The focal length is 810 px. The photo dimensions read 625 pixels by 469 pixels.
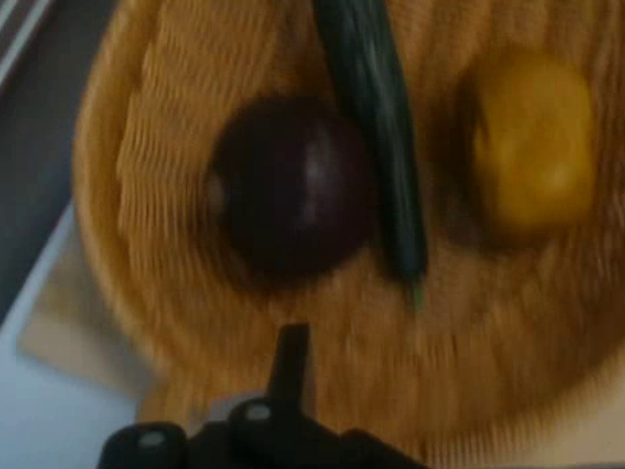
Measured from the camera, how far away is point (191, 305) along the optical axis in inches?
14.05

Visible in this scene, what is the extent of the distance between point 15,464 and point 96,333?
0.070 m

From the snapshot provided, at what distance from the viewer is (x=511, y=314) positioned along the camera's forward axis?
34.9cm

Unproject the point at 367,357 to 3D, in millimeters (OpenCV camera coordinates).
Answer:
(24, 53, 354)

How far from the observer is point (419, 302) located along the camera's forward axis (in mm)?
359

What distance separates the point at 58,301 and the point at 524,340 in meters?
0.220

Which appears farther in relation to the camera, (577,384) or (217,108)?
(217,108)

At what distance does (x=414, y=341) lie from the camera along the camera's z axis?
1.160 feet

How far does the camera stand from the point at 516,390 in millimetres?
326

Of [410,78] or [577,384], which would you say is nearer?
[577,384]

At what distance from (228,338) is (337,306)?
0.165ft

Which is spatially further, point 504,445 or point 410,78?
point 410,78

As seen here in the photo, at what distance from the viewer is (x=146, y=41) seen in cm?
37.1

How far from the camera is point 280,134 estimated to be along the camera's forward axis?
0.326 metres

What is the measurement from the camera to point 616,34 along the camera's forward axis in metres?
0.370

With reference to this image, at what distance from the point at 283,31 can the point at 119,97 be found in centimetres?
8.9

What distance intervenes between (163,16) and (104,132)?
0.064 metres

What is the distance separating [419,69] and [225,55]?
9.3 cm

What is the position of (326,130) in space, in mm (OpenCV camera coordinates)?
(6, -42, 328)

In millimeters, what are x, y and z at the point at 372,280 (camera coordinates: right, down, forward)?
(27, 21, 365)

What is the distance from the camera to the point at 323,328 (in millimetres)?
361
